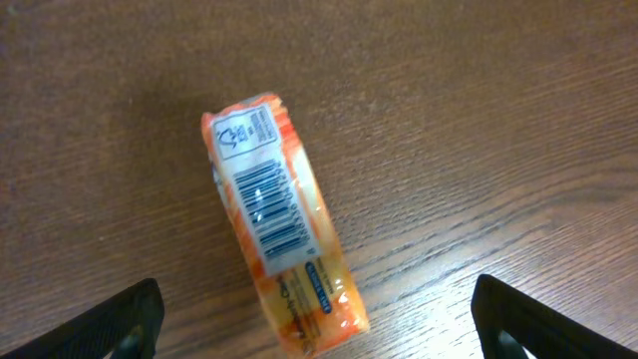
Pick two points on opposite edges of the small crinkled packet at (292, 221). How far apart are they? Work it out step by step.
True size ≈ 2.5 cm
Endpoints: (239, 242), (326, 209)
Apparent size = √((326 − 239)² + (242 − 209)²) = 93 px
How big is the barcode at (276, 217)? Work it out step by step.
True size ≈ 2.4 cm
Endpoints: (256, 166), (289, 251)
Apparent size = √((289 − 256)² + (251 − 166)²) = 91 px
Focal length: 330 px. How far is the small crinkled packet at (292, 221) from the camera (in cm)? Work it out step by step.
Distance from the camera = focal length × true size / apparent size = 330 × 2.5 / 93 = 8.9 cm
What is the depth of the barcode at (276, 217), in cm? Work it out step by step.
Distance from the camera = focal length × true size / apparent size = 330 × 2.4 / 91 = 8.7 cm
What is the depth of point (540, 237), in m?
0.165
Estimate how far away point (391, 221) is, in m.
0.150
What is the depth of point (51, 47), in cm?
13.0
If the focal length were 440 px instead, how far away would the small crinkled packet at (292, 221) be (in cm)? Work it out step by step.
Distance from the camera = focal length × true size / apparent size = 440 × 2.5 / 93 = 11.8 cm
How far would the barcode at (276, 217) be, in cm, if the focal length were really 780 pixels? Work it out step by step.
Distance from the camera = focal length × true size / apparent size = 780 × 2.4 / 91 = 20.6 cm
